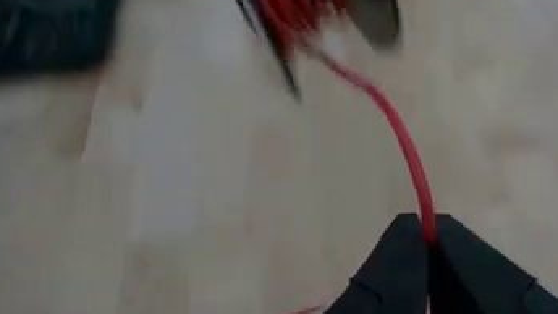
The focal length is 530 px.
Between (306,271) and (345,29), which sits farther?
(345,29)

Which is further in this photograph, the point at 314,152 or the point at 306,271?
the point at 314,152

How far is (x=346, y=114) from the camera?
0.428 m

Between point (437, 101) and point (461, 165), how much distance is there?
2.80 inches

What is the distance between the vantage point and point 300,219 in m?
0.370

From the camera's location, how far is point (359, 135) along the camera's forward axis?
0.412 m

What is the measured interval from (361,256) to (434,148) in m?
0.109

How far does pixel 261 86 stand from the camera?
1.524ft

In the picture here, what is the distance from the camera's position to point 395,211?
36.1 cm

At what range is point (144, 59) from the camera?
20.08 inches

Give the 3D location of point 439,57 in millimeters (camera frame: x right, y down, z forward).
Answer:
(145, -90, 457)

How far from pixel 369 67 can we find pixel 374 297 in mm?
412

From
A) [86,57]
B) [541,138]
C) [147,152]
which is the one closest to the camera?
[541,138]

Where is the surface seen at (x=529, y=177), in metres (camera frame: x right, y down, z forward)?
(0.183, 0.015, 0.360)

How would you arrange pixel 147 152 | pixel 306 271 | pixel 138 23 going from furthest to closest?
pixel 138 23 → pixel 147 152 → pixel 306 271

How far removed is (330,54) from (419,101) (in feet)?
0.328

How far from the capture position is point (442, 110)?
1.363 feet

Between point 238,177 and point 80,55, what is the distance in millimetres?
203

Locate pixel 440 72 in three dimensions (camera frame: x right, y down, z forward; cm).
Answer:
(14.2, -7.5, 44.4)

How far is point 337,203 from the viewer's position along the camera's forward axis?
37.4cm

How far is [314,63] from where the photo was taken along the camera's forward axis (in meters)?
0.474

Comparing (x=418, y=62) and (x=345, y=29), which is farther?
(x=345, y=29)

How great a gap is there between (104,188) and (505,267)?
37.6 centimetres
